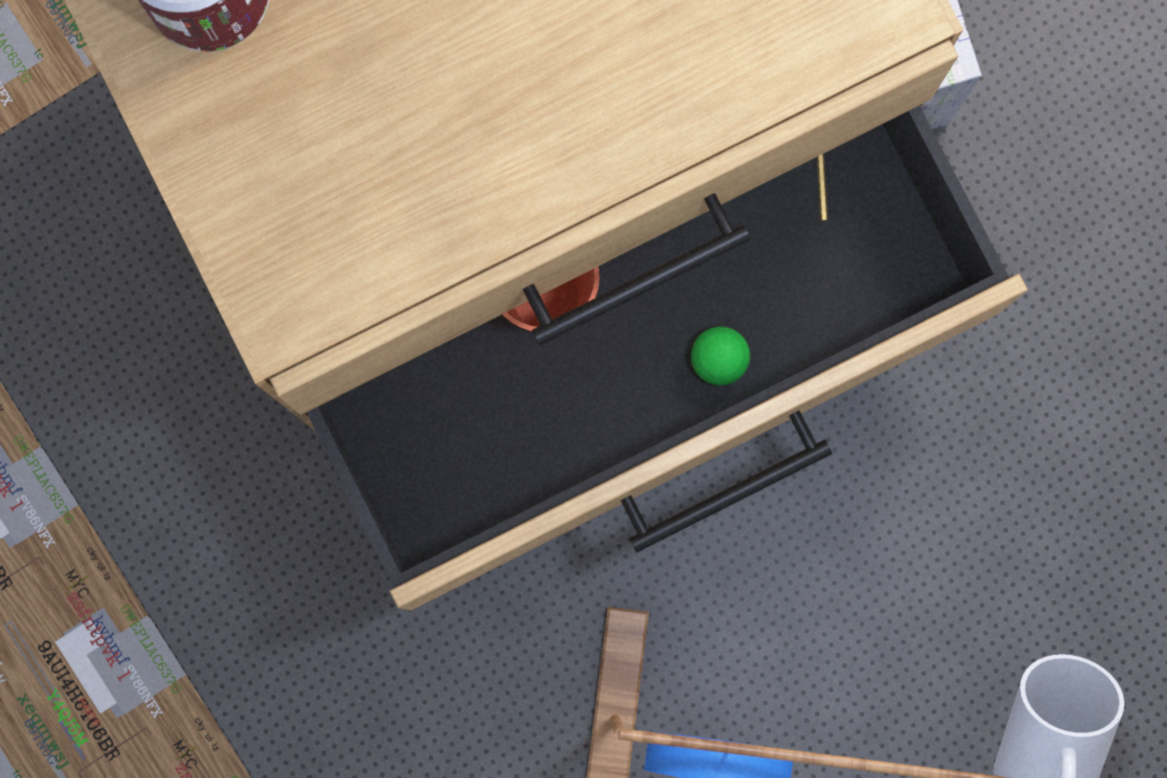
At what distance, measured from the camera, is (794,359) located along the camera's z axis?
1883 millimetres

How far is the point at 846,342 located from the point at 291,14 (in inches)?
18.73

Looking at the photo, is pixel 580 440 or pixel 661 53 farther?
pixel 580 440

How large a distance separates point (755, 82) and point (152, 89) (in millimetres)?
353

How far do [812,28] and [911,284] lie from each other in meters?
0.31

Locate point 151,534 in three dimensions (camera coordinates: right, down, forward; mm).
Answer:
(-316, 106, 2021)

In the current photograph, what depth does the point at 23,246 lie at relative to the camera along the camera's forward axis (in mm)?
2041

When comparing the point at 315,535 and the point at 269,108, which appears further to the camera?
the point at 315,535

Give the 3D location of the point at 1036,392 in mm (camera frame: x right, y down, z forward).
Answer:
(332, 2, 2030)

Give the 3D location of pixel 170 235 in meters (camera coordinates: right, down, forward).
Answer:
(-0.305, -0.113, 2.041)

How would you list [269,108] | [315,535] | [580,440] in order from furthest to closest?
[315,535]
[580,440]
[269,108]

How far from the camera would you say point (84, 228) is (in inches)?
80.39

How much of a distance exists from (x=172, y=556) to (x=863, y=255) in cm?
55.2

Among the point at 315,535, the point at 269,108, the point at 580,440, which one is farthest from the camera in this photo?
the point at 315,535

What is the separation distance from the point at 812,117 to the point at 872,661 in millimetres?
532

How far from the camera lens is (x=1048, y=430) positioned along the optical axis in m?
2.03

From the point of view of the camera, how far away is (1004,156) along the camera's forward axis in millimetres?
2046

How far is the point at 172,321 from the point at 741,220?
0.44m

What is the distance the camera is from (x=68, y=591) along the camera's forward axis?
2957 millimetres

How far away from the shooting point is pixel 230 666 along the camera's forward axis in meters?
2.01

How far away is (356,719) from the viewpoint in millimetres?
2008

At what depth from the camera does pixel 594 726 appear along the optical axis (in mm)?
1997
